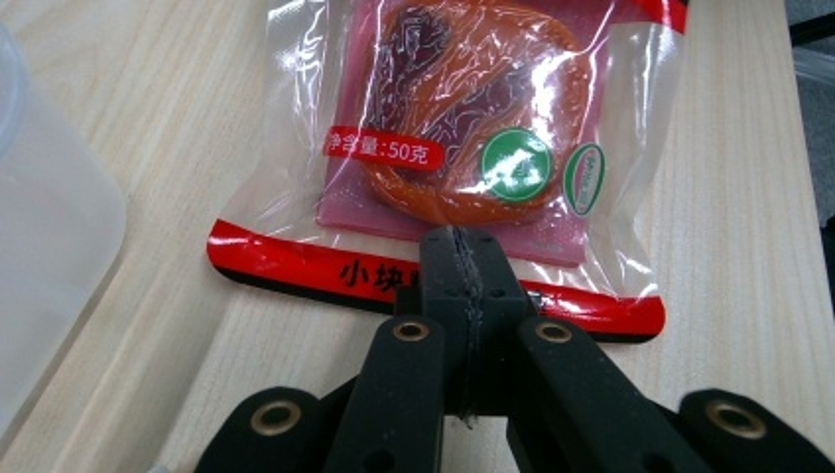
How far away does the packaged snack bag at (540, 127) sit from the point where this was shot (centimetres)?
10.5 cm.
